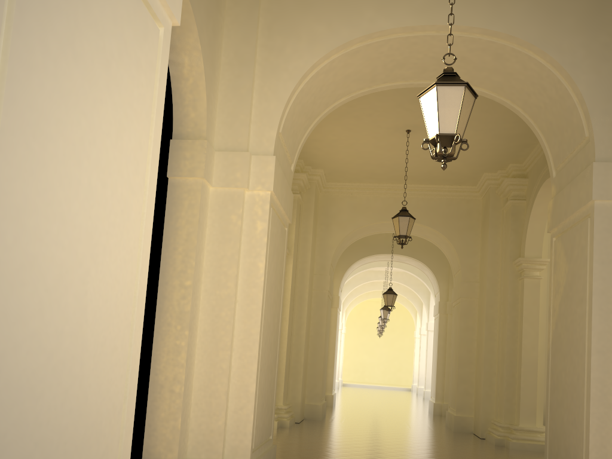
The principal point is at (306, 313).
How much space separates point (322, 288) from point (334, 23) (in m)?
8.75

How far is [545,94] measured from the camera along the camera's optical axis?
6.47 m

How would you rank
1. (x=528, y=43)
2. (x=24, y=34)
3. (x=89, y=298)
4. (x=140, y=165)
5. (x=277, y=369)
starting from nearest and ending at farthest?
(x=24, y=34)
(x=89, y=298)
(x=140, y=165)
(x=528, y=43)
(x=277, y=369)

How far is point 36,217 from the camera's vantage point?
1.98 metres

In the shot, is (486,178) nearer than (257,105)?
No

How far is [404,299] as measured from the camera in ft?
116

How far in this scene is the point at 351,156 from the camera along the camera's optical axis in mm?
12705

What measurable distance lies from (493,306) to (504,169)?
3.38 m

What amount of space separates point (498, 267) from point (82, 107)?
1229cm

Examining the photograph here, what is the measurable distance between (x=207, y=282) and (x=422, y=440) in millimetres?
7519

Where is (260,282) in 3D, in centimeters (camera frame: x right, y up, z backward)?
(-52, 36, -608)

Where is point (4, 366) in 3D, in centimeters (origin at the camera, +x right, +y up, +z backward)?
(-106, -19, -185)

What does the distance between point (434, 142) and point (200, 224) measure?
2.74 metres

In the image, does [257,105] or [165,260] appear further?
[257,105]

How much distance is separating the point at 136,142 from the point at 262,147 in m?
3.67

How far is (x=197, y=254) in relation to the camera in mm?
5848

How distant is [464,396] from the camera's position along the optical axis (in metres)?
13.9

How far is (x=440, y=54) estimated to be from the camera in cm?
667

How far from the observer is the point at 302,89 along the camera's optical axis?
21.2 feet

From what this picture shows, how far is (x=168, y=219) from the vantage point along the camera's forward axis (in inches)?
231

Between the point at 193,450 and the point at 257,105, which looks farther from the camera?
the point at 257,105

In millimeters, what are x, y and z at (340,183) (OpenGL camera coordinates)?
(959, 3605, -14601)

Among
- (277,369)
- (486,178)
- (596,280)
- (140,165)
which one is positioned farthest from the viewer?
(486,178)
